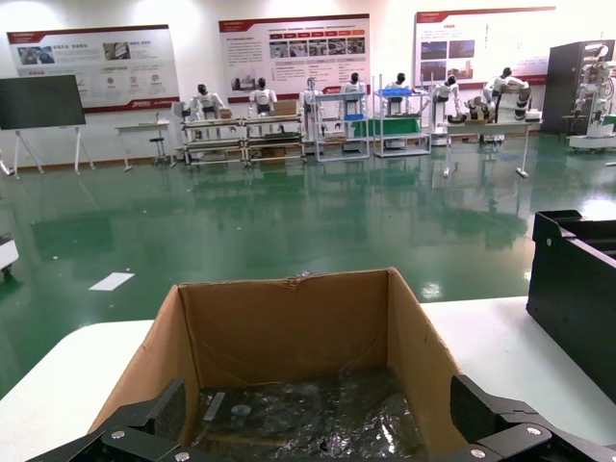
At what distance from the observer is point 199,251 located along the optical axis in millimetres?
2989

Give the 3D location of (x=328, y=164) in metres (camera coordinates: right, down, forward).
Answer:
(0.376, -1.055, 6.133)

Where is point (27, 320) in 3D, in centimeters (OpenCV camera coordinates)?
(-160.9, 52.5, 216.1)

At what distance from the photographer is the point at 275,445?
0.356 metres

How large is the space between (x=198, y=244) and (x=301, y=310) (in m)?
2.843

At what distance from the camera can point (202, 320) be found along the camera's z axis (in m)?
0.421

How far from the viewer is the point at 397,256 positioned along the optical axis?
8.775 feet

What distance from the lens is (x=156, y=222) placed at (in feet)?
12.188

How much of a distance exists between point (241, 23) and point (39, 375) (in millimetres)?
7104

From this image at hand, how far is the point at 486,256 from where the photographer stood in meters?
2.590

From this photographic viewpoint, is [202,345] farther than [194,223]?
No

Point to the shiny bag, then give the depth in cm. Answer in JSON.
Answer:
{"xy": [318, 419], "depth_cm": 38.2}

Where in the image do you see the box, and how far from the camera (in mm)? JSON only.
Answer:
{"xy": [290, 322], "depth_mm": 426}

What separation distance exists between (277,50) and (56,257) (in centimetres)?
519.7

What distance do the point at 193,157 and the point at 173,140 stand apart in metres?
0.565

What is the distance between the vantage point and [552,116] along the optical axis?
6966mm

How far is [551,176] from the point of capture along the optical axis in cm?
455.5

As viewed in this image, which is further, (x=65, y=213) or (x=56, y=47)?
(x=56, y=47)

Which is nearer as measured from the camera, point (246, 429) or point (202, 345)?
point (246, 429)
